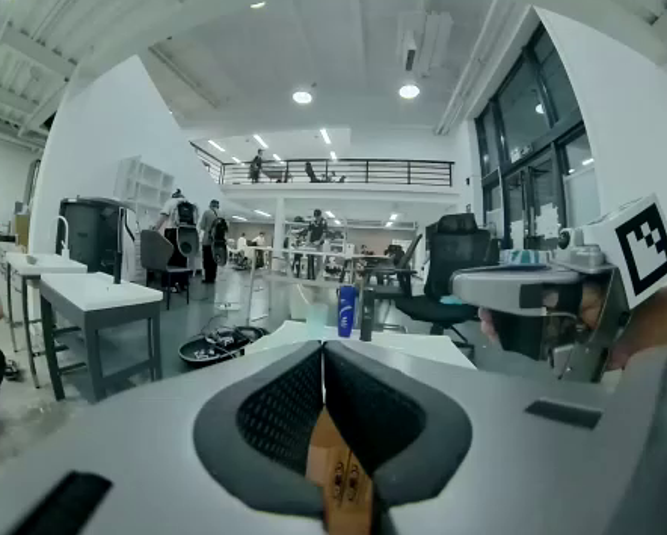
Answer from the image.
<question>How far from the camera would you say the blue bottle is? Answer in a sentence.</question>
<answer>It's roughly 2.5ft from the lens.</answer>
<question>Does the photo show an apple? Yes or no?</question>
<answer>No</answer>
